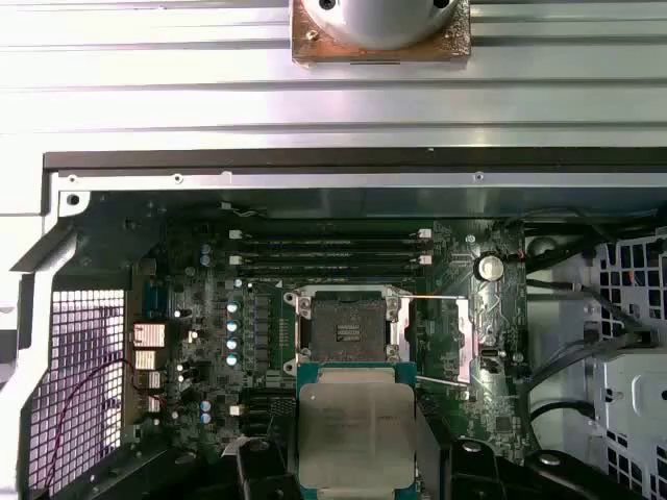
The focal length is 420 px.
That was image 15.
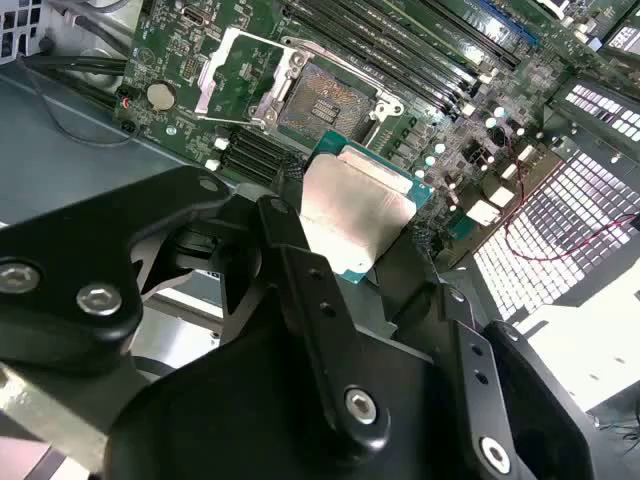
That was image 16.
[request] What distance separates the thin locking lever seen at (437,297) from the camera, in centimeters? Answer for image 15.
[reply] approximately 33.0 cm
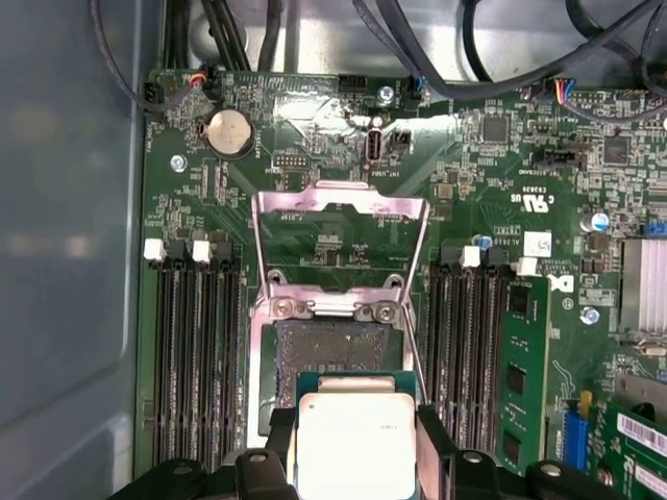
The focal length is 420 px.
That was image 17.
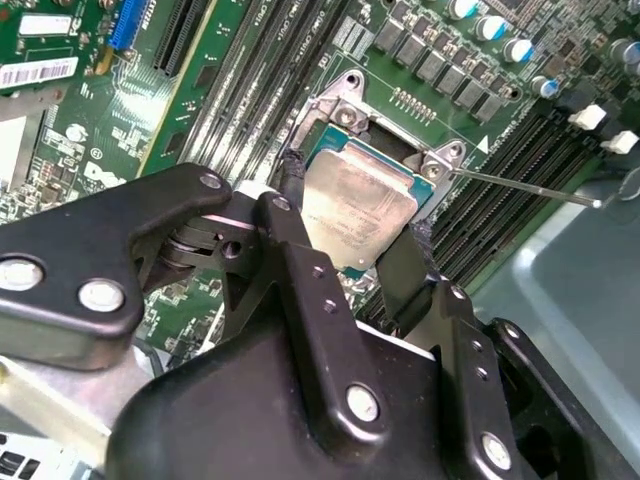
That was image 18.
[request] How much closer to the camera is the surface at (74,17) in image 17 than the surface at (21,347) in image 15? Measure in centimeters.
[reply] 6.1 cm
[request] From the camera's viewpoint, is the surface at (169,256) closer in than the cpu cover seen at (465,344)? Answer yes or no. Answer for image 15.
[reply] no
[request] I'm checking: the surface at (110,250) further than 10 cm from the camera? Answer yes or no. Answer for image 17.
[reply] yes
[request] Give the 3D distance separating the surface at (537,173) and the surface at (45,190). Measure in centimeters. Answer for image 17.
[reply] approximately 19.8 cm
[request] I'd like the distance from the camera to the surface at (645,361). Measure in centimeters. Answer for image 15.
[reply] approximately 24.5 cm
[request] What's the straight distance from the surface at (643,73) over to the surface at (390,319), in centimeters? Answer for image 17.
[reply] approximately 16.0 cm
